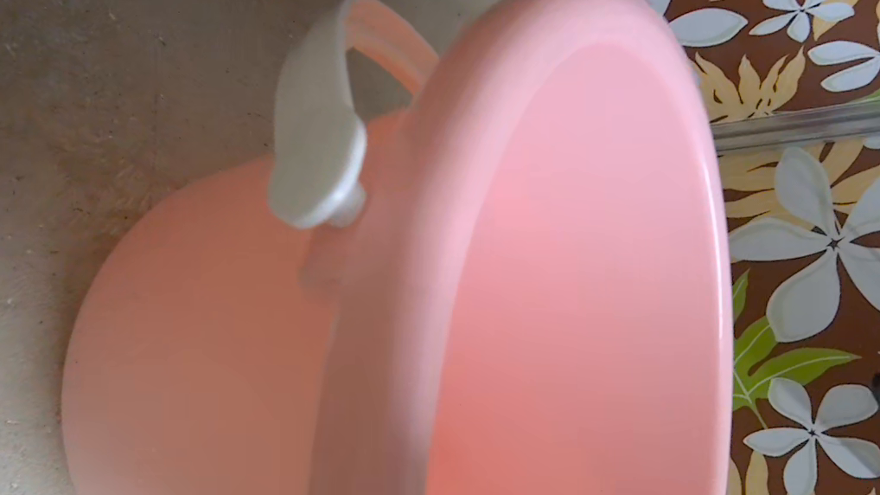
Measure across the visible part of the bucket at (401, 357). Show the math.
Real size ~ 24.4 cm
Edge pixels: (63, 424), (729, 409)
Apparent size = sqrt((729 - 63)**2 + (424 - 409)**2) = 666 px
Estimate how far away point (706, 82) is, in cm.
78.0
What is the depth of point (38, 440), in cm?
20.4
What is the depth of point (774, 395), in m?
0.76
